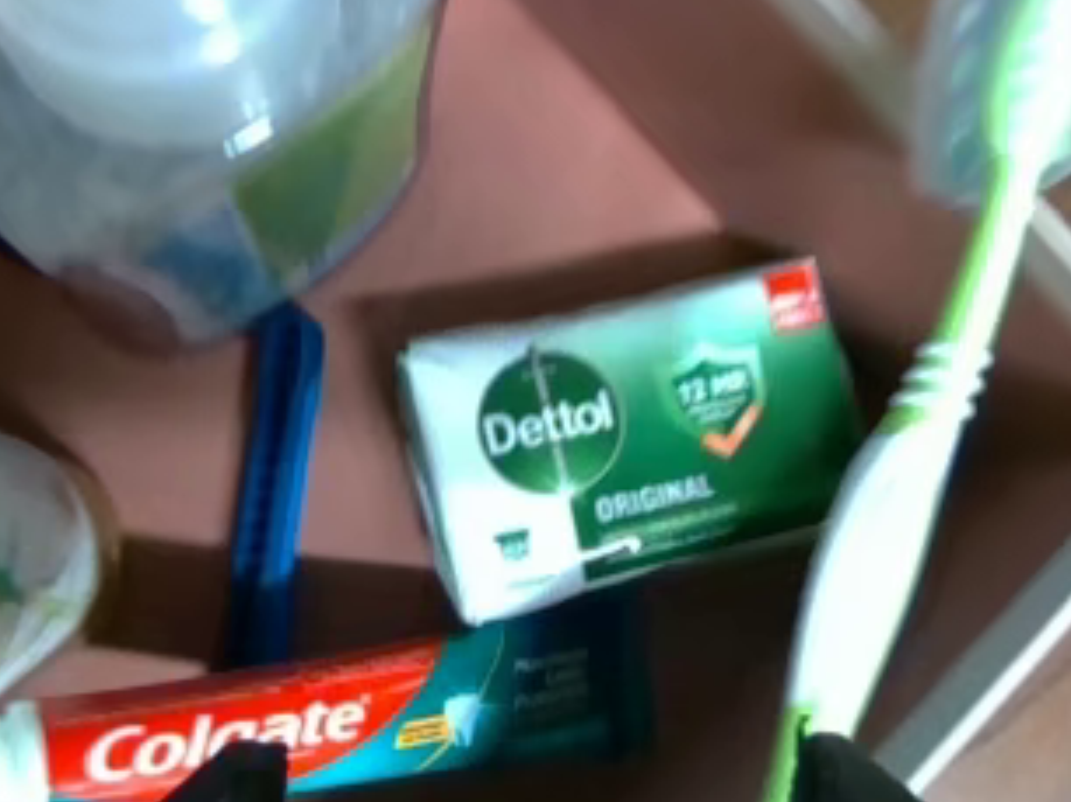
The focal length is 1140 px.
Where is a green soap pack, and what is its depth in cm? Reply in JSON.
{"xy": [631, 429], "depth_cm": 21.9}
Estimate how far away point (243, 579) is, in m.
0.230
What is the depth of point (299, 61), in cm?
14.1
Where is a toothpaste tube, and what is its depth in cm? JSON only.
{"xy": [516, 691], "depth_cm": 21.9}
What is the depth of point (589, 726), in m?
0.231
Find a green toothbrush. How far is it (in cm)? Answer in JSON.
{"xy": [1013, 82], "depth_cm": 14.7}
